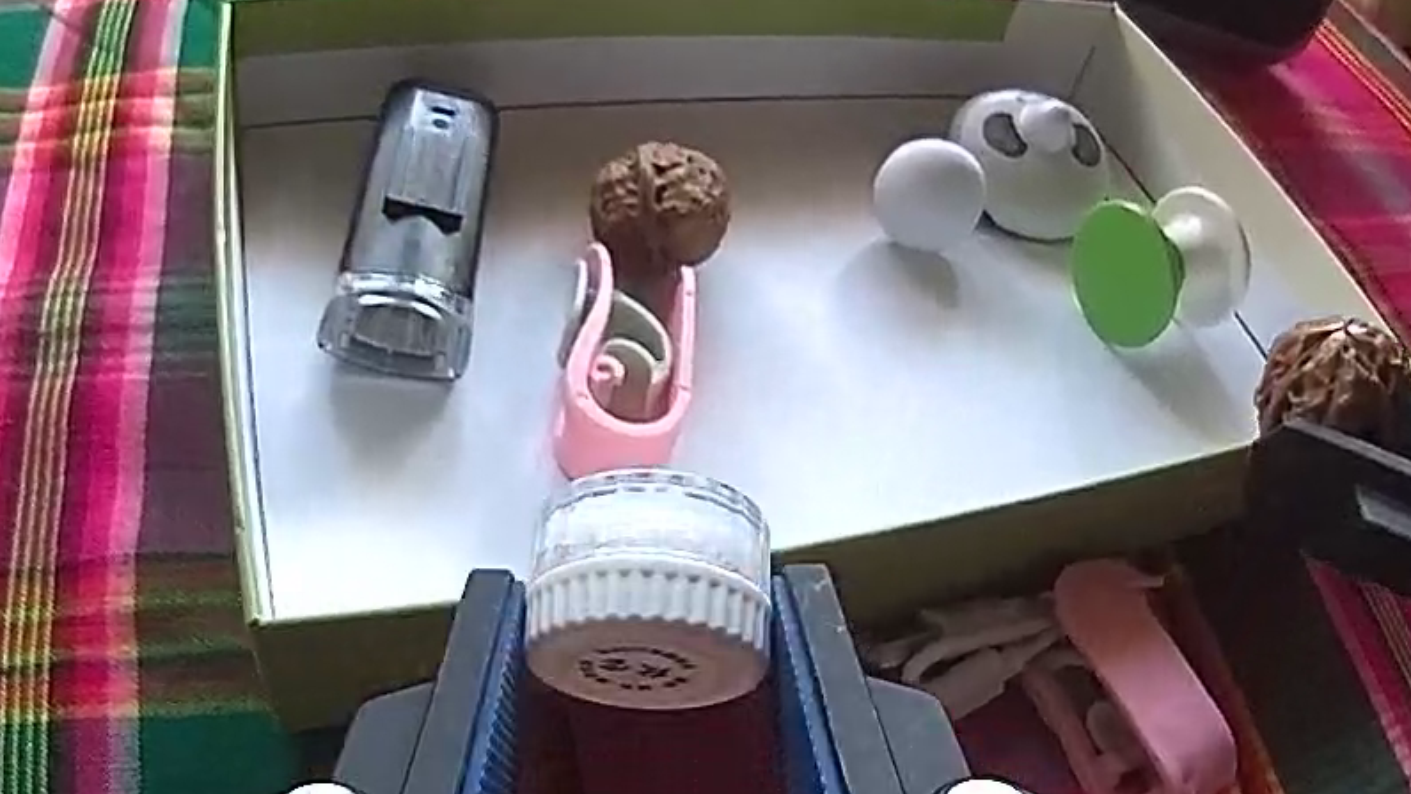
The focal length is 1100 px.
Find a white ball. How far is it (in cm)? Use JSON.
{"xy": [925, 189], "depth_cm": 23.5}
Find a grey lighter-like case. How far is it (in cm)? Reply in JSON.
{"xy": [410, 226], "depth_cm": 19.3}
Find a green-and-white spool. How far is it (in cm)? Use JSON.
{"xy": [1149, 263], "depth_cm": 22.1}
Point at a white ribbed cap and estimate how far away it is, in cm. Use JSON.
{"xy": [650, 583], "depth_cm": 11.0}
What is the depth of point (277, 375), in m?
0.192
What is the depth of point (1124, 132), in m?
0.288
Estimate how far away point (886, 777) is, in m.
0.083
